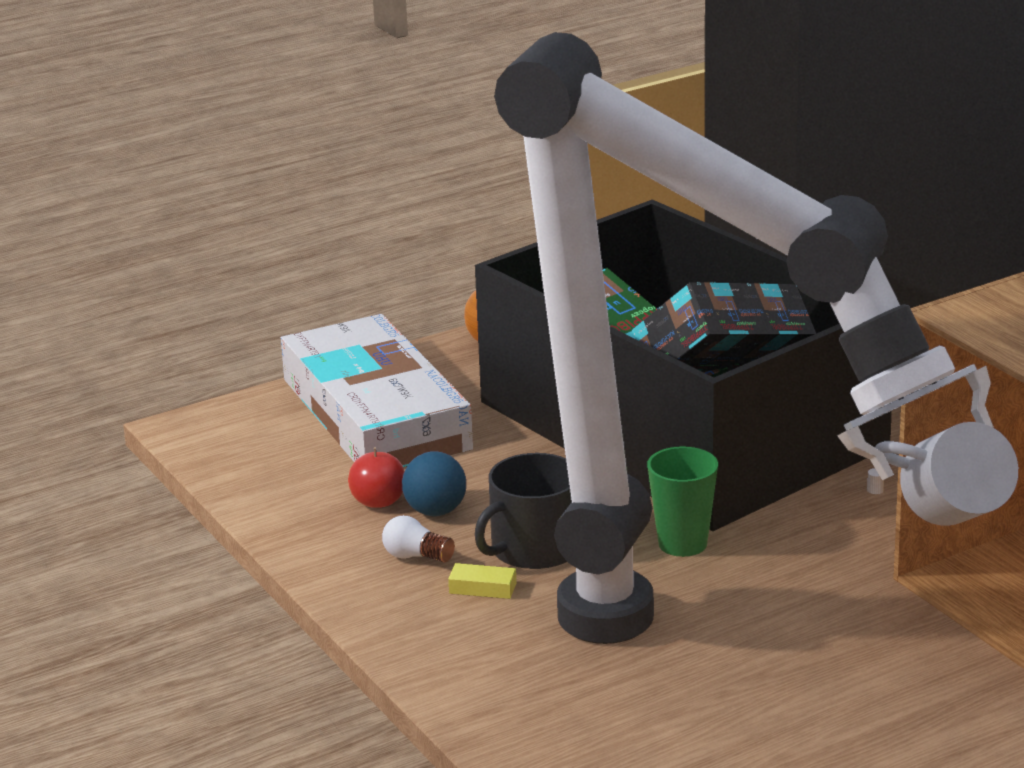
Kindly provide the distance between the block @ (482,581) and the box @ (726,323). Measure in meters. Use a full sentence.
The 3D distance between the block @ (482,581) and the box @ (726,323) comes to 0.37 meters.
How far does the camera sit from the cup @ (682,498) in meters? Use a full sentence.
Along the camera's viewing axis, the cup @ (682,498) is 2.44 meters out.
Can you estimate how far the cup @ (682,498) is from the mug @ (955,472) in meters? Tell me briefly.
The mug @ (955,472) and the cup @ (682,498) are 0.38 meters apart.
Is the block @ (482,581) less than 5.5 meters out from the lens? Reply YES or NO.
YES
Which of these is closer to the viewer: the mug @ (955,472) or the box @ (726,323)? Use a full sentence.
Out of the mug @ (955,472) and the box @ (726,323), closest to the camera is the mug.
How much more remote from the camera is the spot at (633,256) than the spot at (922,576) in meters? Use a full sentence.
The depth gap between the spot at (922,576) and the farther spot at (633,256) is 0.43 meters.
